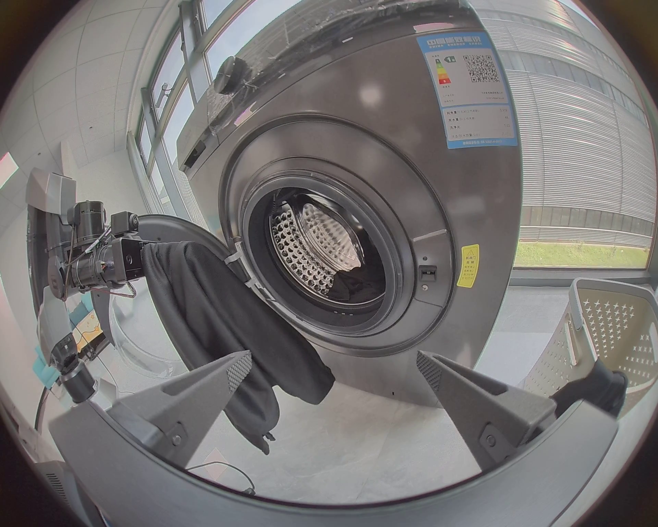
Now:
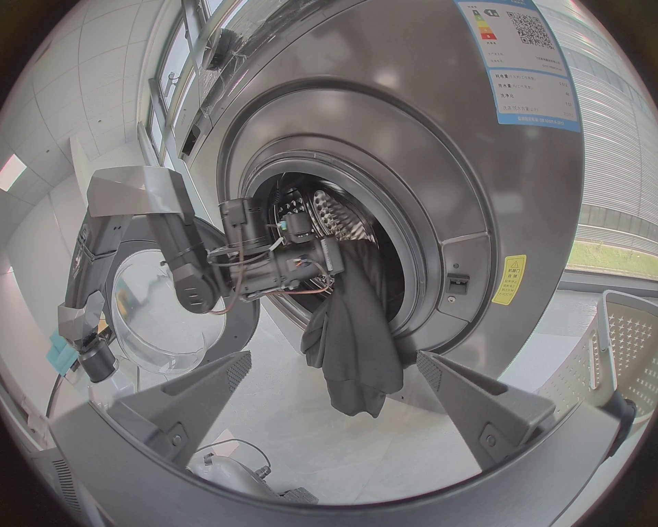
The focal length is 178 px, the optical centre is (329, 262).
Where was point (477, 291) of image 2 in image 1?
[444, 278]
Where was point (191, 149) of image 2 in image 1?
[194, 163]
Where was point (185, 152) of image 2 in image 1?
[187, 165]
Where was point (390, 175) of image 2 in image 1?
[369, 189]
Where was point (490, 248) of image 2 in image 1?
[450, 241]
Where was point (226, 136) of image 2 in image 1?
[230, 154]
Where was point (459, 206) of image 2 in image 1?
[422, 210]
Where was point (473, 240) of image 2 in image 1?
[437, 236]
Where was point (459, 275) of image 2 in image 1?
[428, 266]
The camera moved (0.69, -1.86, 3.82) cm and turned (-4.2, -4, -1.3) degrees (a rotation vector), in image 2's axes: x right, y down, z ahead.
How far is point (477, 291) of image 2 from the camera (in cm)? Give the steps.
In image 1: (444, 278)
Lens distortion: too large to triangulate
Depth ≈ 13.9 cm
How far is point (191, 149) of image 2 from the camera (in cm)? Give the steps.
In image 1: (194, 163)
Lens distortion: too large to triangulate
Depth ≈ 26.0 cm
